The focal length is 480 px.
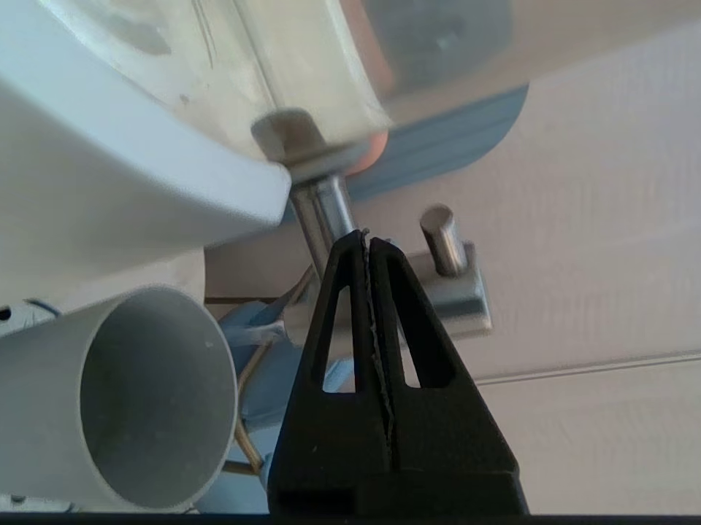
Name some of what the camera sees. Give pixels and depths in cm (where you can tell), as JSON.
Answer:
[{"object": "steel dispenser tap", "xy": [321, 211]}, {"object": "grey-blue cup", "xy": [72, 409], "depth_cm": 13.1}]

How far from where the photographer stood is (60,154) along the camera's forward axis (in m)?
0.066

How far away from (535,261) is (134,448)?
37.08 inches

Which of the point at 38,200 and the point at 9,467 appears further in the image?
the point at 9,467

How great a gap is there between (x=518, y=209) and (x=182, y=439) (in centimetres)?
90.4

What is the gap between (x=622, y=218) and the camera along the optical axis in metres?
0.934

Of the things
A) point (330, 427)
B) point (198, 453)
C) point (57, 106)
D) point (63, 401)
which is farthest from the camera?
point (198, 453)

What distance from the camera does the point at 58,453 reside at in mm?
134

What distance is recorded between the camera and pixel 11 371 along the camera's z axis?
15.0 centimetres

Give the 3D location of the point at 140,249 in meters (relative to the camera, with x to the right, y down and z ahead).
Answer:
(-0.048, -0.003, 0.106)

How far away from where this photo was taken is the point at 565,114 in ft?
2.954

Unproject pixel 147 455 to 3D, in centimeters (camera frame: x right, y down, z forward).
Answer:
(-8.2, 7.8, 18.6)

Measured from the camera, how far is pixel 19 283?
0.119 metres

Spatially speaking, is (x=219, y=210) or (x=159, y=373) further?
(x=159, y=373)

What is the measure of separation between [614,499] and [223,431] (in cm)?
126.4

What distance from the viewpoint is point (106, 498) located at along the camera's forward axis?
13.7 centimetres

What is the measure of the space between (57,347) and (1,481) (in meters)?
0.063

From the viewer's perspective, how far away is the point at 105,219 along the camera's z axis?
0.086m
